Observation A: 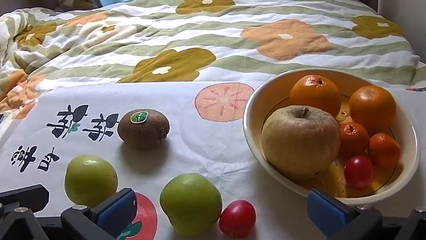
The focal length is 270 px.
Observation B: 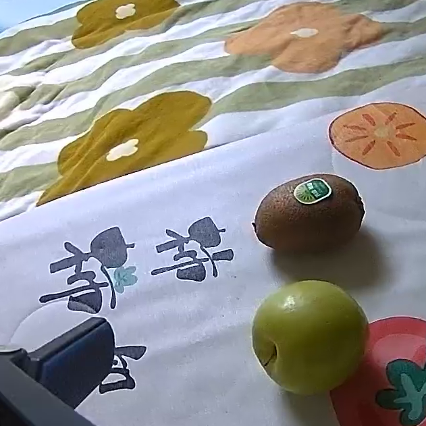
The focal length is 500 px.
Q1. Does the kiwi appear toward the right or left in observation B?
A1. right

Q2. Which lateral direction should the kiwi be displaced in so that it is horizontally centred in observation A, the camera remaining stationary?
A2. right

